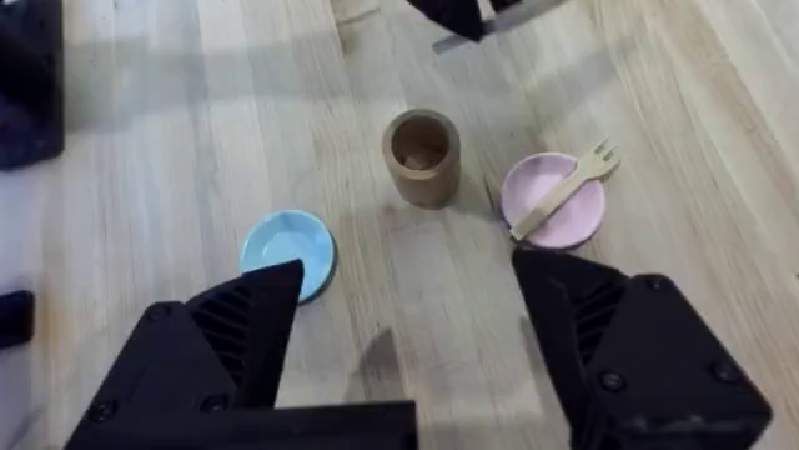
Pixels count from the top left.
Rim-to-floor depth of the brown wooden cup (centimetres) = 4.7
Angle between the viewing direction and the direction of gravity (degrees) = 18
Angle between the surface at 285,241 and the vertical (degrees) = 88
